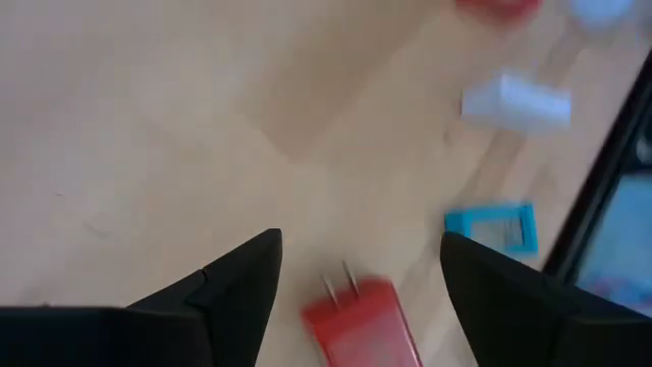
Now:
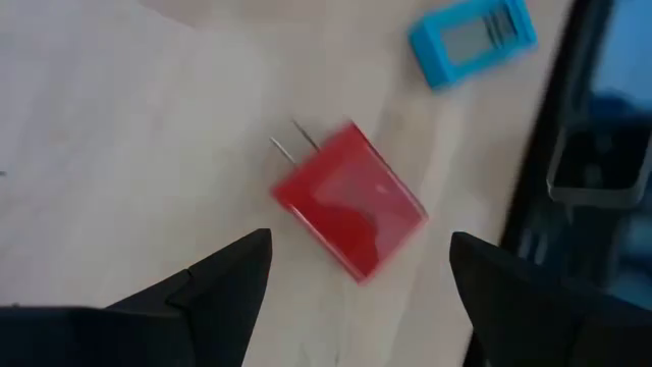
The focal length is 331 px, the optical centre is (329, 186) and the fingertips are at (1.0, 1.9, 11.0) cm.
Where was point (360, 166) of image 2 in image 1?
[386, 325]
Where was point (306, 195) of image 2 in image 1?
[333, 332]
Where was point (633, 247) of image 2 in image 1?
out of view
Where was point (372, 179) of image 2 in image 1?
[393, 342]
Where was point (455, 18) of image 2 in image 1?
[484, 217]
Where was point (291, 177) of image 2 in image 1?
[325, 310]
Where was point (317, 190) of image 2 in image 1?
[345, 332]
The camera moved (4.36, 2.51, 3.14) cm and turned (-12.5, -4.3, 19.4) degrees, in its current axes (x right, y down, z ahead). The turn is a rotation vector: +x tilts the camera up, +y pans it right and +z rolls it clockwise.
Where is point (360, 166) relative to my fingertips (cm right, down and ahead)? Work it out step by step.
Match in image 1: (386, 325)
Lens distortion: small
With the camera's turn undone = (386, 325) rotated by (12.5, 4.3, -19.4) degrees = (437, 220)
Parallax in x = 437 - 360 = 77 px
Pixels from centre = 437 - 329 = 108 px
Depth = (focal length * move right - pixels from centre * move ahead) / parallax = (331 * 4.36 - 108 * 3.14) / 77 = (1443.16 - 339.12) / 77 = 1104.04 / 77 = 14.3 cm
Right of the camera = (x - centre x) * depth / focal length = (360 - 329) * 14.3 / 331 = 1.3 cm
Down from the camera = (y - centre y) * depth / focal length = (166 - 186) * 14.3 / 331 = -0.9 cm
From the fingertips = (right, down, depth) - fingertips = (1.3, -0.9, 14.3) - (1.0, 1.9, 11.0) = (0.3, -2.8, 3.3) cm
Between the fingers? no
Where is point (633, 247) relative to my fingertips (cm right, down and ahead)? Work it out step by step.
Match in image 1: out of view, so can't triangulate
Depth ≈ 15.2 cm
Right of the camera ≈ 14.2 cm
Down from the camera ≈ 2.8 cm
From the fingertips = (right, down, depth) - fingertips = (14.2, 2.8, 15.2) - (1.0, 1.9, 11.0) = (13.2, 0.9, 4.2) cm
Between the fingers? no
